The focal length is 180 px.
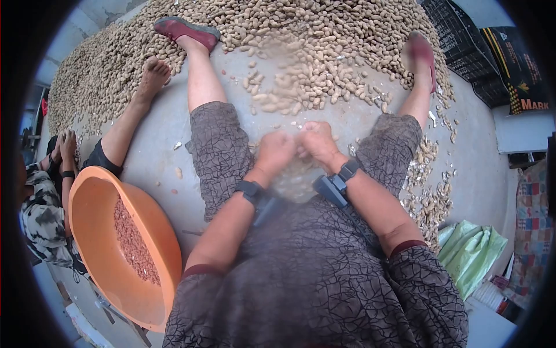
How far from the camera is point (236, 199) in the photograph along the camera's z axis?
0.987ft

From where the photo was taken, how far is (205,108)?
14.15 inches

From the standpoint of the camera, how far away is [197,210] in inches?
17.96

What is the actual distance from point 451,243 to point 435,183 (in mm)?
233

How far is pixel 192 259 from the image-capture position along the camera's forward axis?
0.788ft

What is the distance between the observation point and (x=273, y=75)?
0.451 metres

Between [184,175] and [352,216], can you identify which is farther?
[184,175]

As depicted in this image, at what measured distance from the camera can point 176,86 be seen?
1.464 ft

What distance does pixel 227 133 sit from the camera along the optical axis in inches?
13.94

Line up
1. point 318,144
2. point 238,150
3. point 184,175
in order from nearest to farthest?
point 318,144 → point 238,150 → point 184,175

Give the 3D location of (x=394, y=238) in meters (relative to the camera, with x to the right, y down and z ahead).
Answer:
(0.184, 0.108, 0.259)

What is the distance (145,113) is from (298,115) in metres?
0.526

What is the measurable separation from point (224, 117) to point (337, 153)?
256mm

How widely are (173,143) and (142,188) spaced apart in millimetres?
198

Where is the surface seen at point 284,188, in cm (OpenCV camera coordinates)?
(-1.1, 2.9, 45.4)

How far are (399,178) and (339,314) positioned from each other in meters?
0.309

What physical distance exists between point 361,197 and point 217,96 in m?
0.395

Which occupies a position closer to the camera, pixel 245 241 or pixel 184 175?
pixel 245 241

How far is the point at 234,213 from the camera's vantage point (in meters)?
0.290

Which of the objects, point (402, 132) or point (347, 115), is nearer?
point (402, 132)

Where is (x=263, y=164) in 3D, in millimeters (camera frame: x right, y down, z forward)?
(-49, -22, 333)

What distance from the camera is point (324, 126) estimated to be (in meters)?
0.346

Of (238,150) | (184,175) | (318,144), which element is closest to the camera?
(318,144)
